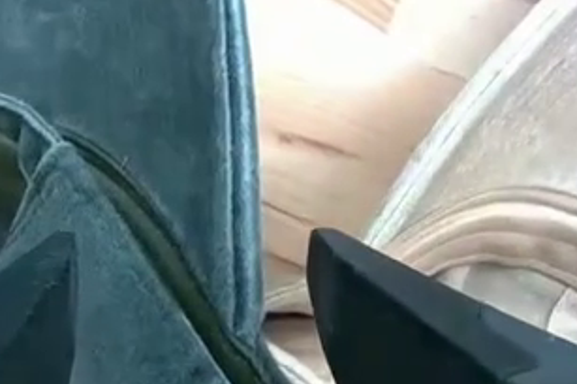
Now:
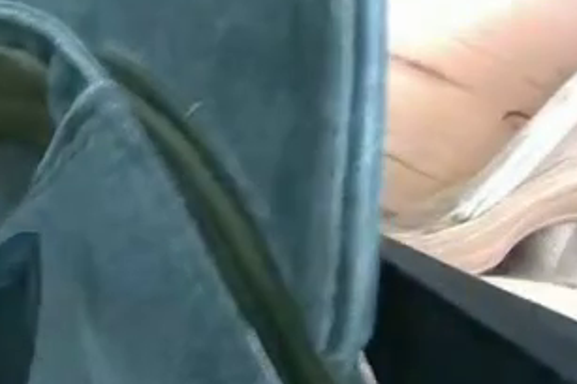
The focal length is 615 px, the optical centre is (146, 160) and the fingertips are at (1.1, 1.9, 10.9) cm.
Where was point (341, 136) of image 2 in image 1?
[227, 162]
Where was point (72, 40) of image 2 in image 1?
[34, 116]
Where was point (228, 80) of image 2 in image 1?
[149, 137]
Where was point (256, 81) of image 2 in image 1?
[169, 136]
